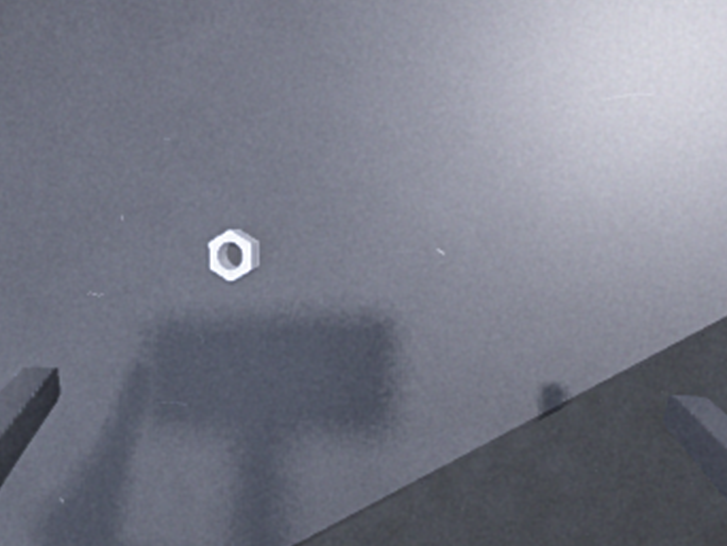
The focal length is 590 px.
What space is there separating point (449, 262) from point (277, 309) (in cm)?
5.2

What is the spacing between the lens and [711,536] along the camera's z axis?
421mm

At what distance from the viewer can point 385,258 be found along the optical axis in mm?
165

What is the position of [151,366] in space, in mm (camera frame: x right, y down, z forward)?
(-68, 30, 186)

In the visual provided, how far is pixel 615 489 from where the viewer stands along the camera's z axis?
531 mm

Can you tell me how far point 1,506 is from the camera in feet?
0.678

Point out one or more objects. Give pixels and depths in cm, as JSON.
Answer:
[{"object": "nut", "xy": [222, 253], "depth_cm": 17.2}]

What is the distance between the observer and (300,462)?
0.179 m

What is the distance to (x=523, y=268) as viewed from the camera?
158mm

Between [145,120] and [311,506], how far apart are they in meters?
0.128

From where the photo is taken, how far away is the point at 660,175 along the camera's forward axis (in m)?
0.149

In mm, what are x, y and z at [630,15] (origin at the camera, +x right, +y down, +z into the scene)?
(64, -62, 145)

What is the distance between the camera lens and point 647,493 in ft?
1.643
